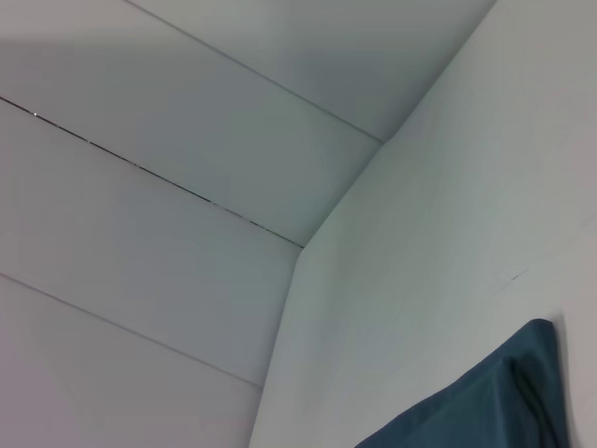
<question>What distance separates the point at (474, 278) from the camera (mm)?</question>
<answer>600 mm</answer>
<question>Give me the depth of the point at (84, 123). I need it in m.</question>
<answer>1.307 m</answer>
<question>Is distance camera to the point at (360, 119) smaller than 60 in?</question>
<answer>yes</answer>
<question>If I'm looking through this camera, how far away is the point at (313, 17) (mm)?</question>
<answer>1050 mm</answer>
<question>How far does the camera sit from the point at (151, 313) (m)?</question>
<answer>1.209 m</answer>
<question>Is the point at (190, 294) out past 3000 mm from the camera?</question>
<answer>no</answer>
